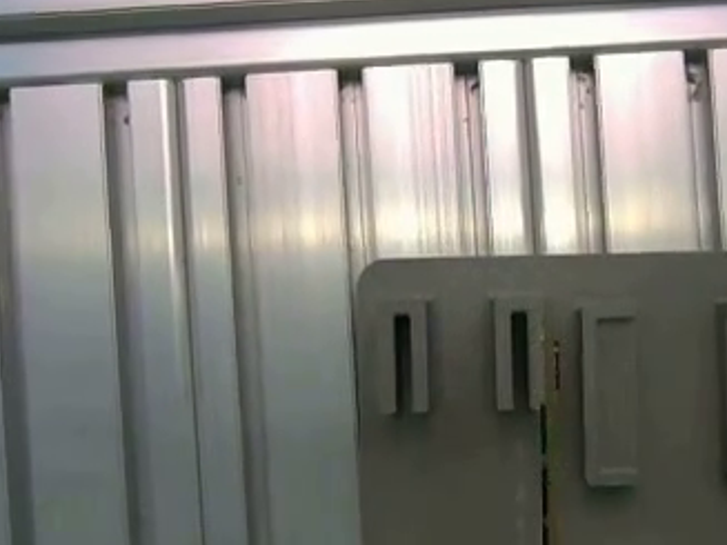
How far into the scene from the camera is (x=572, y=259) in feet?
0.941

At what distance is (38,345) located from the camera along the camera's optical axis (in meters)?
0.314

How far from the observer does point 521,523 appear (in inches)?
11.10

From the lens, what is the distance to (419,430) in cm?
28.9

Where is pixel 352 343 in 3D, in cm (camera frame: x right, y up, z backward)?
(-0.3, -2.4, -30.2)

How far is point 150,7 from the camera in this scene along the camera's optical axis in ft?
1.038

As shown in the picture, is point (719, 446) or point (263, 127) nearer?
point (719, 446)

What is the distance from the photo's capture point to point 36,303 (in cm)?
31.6

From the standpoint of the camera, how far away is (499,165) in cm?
30.1

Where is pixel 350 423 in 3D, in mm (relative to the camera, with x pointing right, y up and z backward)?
(-4, -51, -299)

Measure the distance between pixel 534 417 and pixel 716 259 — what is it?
0.263 ft

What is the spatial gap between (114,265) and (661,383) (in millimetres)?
189

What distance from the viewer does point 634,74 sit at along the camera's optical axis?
0.297 m

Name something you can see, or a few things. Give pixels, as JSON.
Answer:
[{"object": "ram", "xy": [554, 497]}]

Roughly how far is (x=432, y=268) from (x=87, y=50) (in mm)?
139

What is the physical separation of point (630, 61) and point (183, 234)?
164 millimetres

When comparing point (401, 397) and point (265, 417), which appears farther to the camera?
point (265, 417)

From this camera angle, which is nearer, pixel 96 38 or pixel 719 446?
pixel 719 446
